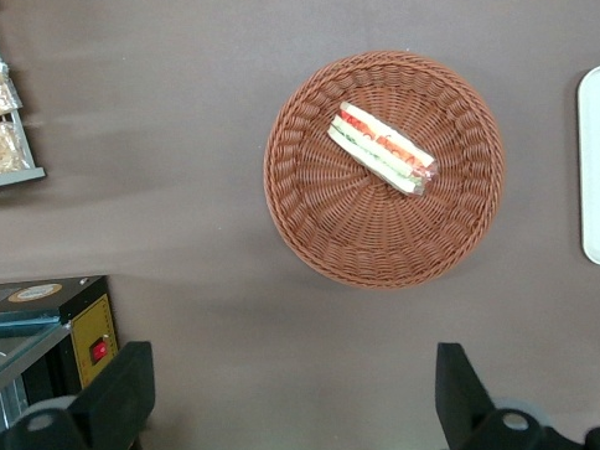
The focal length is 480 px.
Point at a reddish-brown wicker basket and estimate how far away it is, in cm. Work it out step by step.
Pixel: (362, 233)
Edges: (264, 169), (502, 169)
Apparent size = 502 − 264 = 238 px
True size ≈ 29.0 cm
Depth = focal length × true size ÷ apparent size = 480 × 29.0 ÷ 238 = 58.5 cm
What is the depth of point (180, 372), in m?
0.702
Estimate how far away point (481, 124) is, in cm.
57.9
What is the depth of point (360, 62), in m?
0.564
